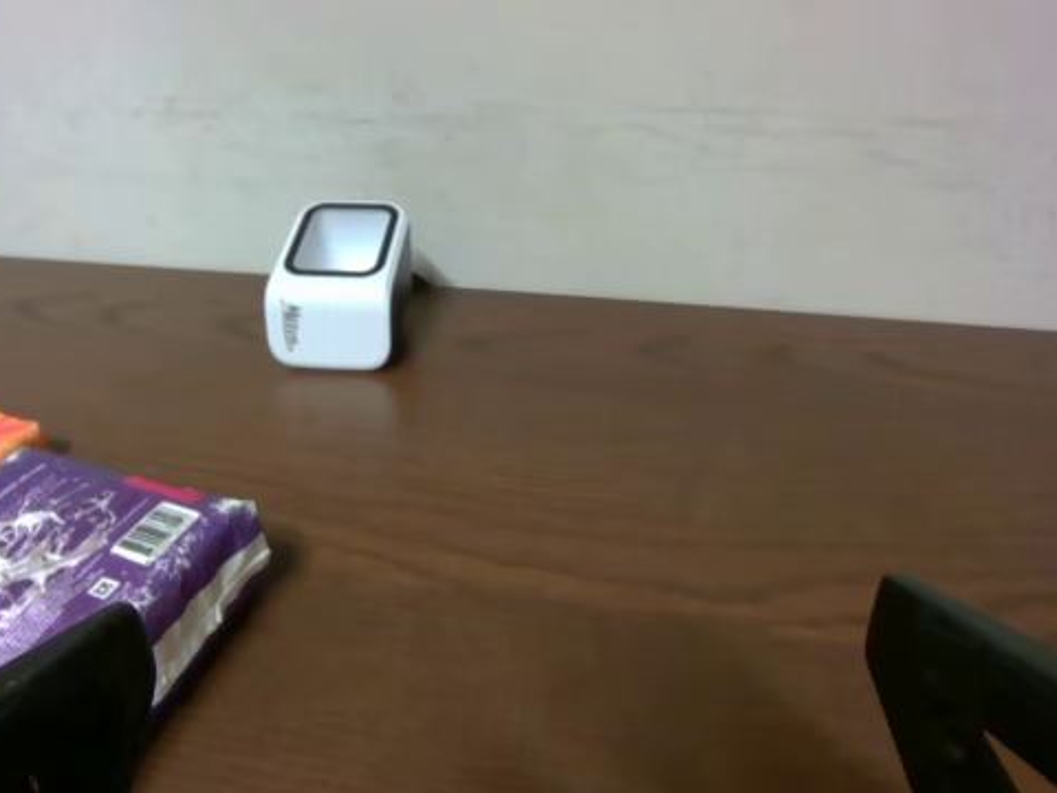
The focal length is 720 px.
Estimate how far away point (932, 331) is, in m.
0.55
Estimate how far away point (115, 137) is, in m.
0.62
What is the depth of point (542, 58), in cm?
52.1
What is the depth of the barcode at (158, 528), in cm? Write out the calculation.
Actual size ~ 2.7 cm
Edge pixels: (129, 558), (181, 507)
Size in pixels = sqrt((181 - 129)**2 + (558 - 507)**2) = 73 px
Distance = focal length * actual size / size in pixels = 720 * 2.7 / 73 = 26.6 cm
